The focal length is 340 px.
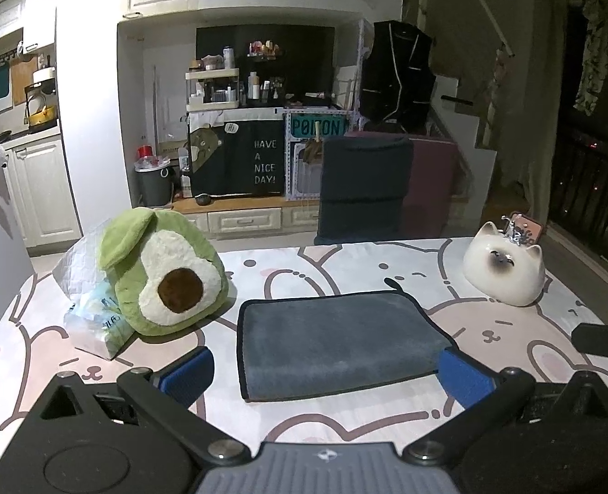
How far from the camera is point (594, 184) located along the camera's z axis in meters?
2.012

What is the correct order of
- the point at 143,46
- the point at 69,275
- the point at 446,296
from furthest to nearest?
the point at 143,46 → the point at 446,296 → the point at 69,275

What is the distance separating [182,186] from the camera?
223.5 centimetres

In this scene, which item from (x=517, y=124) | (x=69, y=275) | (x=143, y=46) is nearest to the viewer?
(x=69, y=275)

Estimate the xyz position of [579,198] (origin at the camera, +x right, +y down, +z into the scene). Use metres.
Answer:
(2.337, -0.466, 2.199)

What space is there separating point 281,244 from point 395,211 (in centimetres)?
97.0

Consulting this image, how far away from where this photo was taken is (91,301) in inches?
16.44

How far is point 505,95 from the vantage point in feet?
7.848

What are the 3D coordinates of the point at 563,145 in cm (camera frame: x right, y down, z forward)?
(225.6, -94.8, 227.1)

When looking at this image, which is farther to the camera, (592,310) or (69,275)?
(592,310)

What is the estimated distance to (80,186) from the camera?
187.8 cm

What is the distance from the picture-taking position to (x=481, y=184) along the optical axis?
2.395 m

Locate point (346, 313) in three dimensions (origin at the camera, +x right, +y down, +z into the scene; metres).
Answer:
(0.066, 0.105, 0.527)

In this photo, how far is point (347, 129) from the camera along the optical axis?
2.088 m

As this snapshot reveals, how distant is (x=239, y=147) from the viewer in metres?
2.083

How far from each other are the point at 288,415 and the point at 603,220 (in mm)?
2936

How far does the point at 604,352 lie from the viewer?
0.133 meters

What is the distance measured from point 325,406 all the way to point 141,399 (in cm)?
35.4

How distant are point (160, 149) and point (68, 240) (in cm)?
95.2

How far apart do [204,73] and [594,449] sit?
7.220ft

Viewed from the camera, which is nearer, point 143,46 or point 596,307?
point 596,307

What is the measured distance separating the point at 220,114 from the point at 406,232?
1437mm

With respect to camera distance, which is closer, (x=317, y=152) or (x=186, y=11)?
(x=186, y=11)
